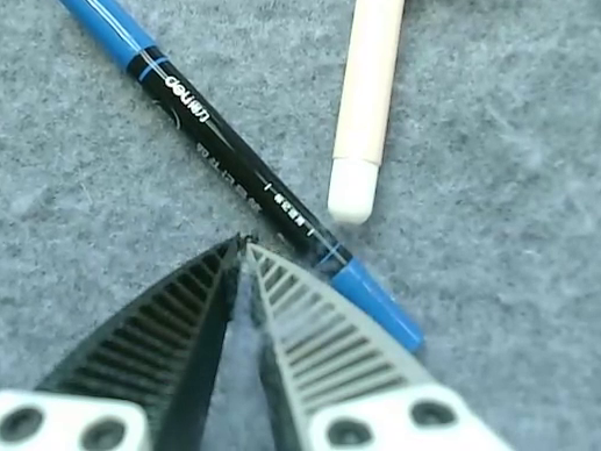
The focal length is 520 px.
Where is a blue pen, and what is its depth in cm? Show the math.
Location: (133, 49)
Edge pixels: (214, 167), (242, 141)
Apparent size = √((242 − 214)² + (167 − 141)²) = 38 px
Real size ≈ 1.0 cm
Depth = focal length × real size / apparent size = 520 × 1.0 / 38 = 13.7 cm
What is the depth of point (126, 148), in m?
0.15
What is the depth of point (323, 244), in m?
0.13
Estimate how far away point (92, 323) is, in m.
0.14
